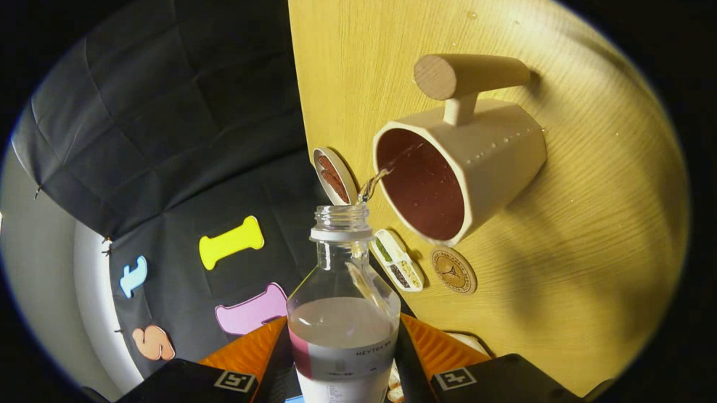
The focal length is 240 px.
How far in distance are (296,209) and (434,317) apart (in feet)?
2.150

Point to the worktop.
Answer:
(588,255)

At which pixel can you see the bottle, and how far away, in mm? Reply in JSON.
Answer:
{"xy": [342, 327], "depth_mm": 89}

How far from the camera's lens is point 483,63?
79mm

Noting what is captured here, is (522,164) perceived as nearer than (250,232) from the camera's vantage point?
Yes

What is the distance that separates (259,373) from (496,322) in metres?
0.378

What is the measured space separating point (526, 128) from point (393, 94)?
0.596 feet

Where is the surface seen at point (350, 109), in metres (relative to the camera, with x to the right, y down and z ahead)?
(-0.012, -0.176, 0.367)

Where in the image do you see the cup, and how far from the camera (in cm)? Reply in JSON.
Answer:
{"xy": [456, 168], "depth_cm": 9.3}

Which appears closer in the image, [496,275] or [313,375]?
[313,375]

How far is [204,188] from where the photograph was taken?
992mm

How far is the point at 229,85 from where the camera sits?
726mm

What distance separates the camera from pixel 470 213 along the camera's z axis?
0.332ft

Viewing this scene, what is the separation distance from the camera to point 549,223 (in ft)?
0.516

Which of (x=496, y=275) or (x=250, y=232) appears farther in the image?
(x=250, y=232)

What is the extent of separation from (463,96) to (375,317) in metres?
0.120

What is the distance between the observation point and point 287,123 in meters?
1.008

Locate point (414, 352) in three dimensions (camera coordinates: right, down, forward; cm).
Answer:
(2.6, 7.7, 8.4)

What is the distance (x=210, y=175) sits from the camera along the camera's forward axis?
3.194 feet

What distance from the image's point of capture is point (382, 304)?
0.101m
